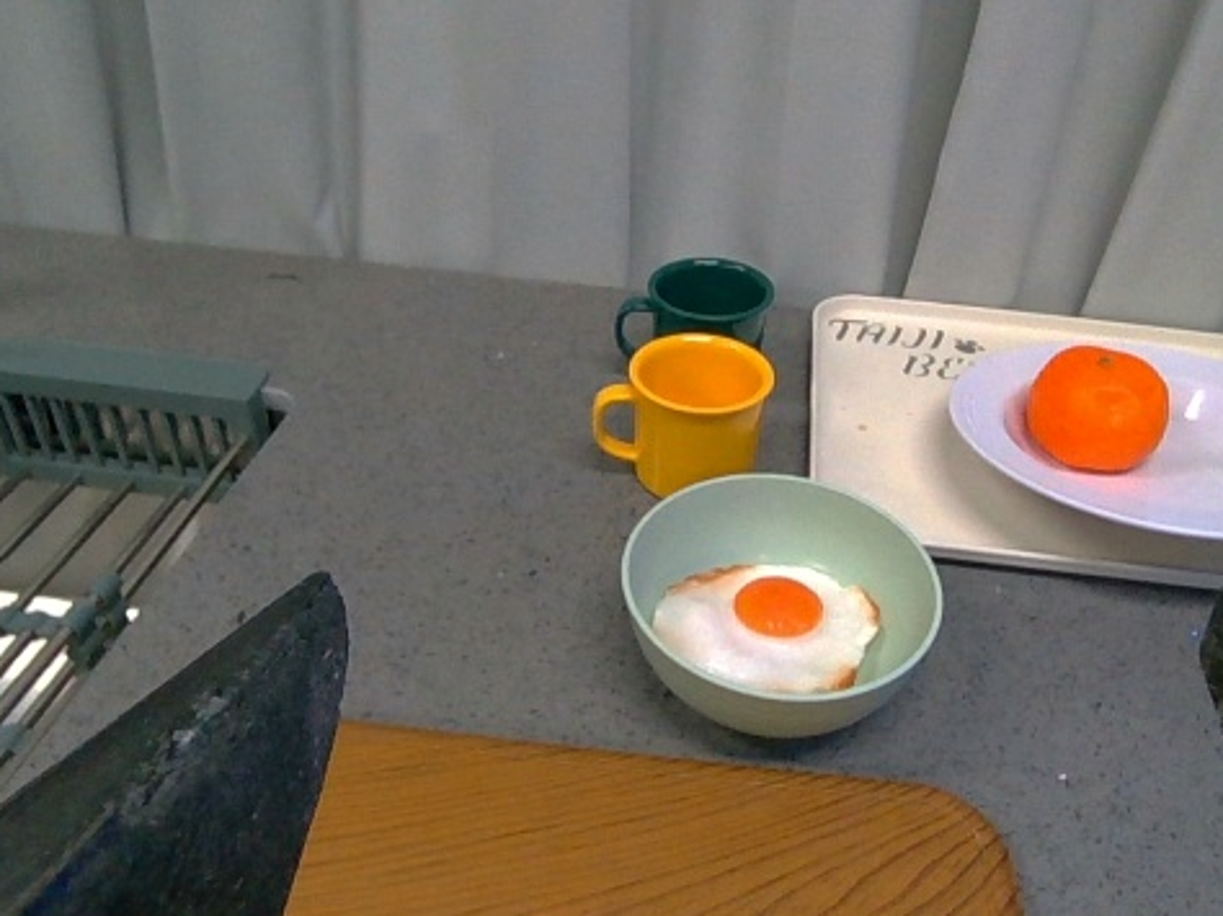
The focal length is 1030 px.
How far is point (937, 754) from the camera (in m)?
0.429
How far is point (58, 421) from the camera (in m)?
0.657
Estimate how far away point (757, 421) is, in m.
0.543
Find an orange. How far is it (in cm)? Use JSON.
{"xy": [1095, 411], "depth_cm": 55.0}
